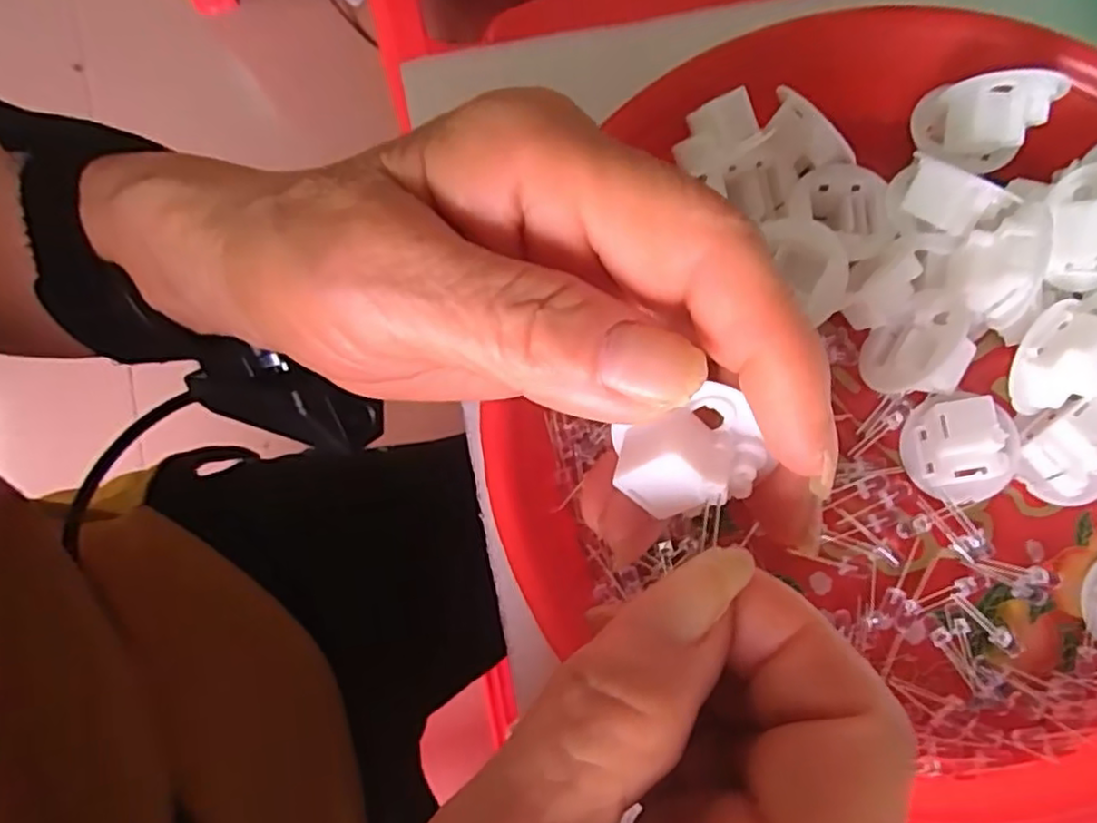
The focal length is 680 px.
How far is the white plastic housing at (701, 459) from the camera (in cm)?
12.6
